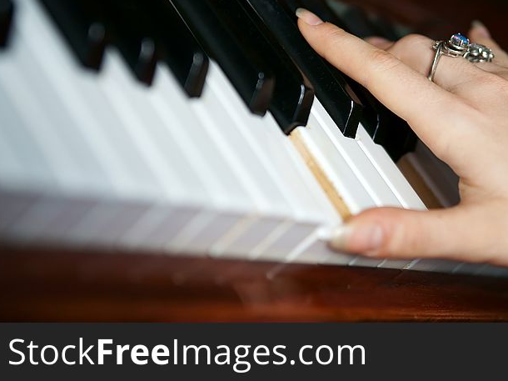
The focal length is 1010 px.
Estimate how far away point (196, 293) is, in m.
0.346
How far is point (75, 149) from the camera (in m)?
0.323
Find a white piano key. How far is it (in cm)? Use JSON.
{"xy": [274, 155], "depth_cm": 38.4}
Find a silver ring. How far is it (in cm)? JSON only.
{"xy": [460, 51], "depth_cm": 47.3}
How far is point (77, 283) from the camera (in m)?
0.324
